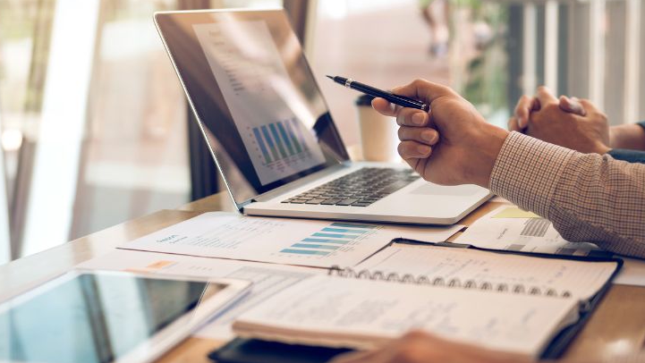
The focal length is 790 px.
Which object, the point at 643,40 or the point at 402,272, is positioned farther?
the point at 643,40

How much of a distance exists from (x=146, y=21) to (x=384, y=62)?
1655 mm

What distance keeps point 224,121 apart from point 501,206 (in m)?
0.44

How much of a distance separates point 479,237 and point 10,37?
5.67ft

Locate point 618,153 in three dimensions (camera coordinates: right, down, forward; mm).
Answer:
(472, -45, 1247)

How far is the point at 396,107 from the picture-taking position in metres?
1.13

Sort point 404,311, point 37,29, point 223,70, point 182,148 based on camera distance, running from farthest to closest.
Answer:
point 182,148 → point 37,29 → point 223,70 → point 404,311

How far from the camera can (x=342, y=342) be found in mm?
619

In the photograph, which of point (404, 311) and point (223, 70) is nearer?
point (404, 311)

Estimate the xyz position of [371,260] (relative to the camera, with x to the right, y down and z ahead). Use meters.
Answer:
(0.05, 0.09, 0.87)

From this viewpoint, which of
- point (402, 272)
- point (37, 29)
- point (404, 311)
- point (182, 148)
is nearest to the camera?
point (404, 311)

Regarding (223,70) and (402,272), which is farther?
(223,70)

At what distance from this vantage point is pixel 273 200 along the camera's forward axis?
3.87 ft

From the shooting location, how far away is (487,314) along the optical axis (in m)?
0.64

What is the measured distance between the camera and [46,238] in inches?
99.7

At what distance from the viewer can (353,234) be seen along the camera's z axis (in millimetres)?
997

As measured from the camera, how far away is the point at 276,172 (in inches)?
49.5

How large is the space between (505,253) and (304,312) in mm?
296

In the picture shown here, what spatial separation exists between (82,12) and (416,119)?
186 centimetres

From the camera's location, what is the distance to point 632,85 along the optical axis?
3.87m

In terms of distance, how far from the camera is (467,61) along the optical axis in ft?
14.4

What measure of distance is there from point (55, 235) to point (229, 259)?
1.85 metres

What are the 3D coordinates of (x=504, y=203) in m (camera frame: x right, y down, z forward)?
(0.27, 0.03, 1.18)
